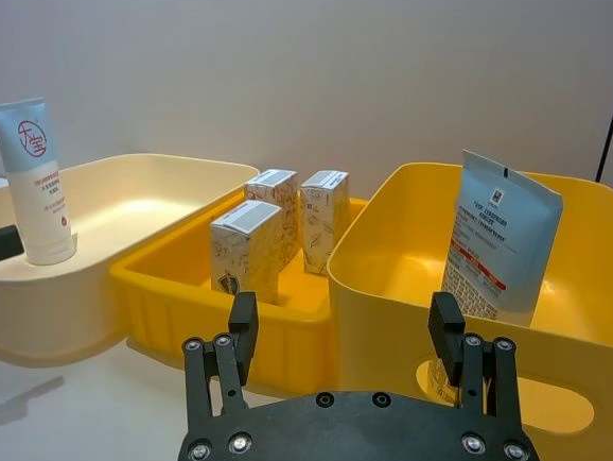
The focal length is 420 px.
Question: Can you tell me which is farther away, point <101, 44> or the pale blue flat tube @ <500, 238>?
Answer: Point <101, 44> is farther.

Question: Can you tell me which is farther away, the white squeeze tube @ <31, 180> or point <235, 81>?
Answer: Point <235, 81> is farther.

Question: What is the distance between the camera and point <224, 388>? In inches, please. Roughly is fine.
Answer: About 5 inches from the camera.

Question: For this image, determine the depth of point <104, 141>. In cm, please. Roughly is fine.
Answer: The depth is 67 centimetres.

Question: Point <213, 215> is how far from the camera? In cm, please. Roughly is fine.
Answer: The depth is 43 centimetres.

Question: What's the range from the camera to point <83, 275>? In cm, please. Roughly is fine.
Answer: Roughly 31 centimetres from the viewpoint.

